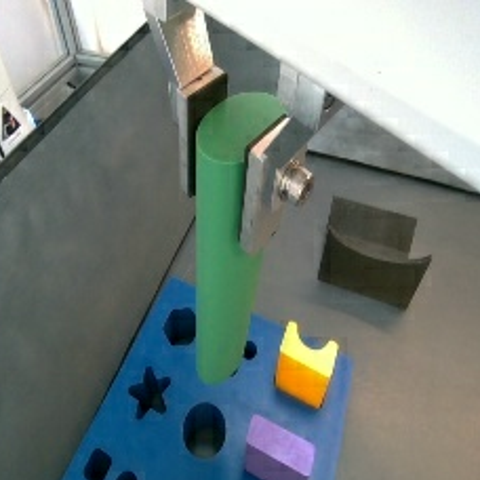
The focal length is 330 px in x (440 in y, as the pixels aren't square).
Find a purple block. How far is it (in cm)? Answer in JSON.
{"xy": [281, 453], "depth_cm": 26.2}
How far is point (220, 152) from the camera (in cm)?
12.5
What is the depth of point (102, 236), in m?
0.43
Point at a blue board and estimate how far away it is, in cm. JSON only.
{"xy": [125, 453], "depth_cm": 31.9}
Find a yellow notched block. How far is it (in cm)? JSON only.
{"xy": [306, 365], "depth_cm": 30.2}
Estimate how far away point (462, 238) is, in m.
0.50
